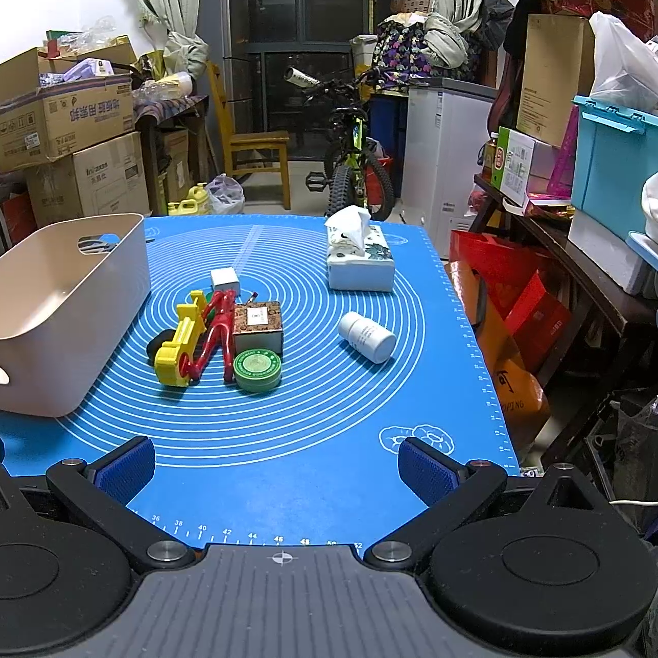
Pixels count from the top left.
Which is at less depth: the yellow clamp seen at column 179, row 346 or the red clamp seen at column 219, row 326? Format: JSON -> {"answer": "yellow clamp"}
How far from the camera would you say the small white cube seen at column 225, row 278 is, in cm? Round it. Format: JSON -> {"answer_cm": 52}
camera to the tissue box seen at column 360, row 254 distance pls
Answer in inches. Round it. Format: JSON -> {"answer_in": 20}
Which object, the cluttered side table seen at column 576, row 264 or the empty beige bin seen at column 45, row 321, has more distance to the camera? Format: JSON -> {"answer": "cluttered side table"}
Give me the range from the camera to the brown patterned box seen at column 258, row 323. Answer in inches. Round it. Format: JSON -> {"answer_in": 16}
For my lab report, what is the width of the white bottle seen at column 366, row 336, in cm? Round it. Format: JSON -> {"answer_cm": 4}
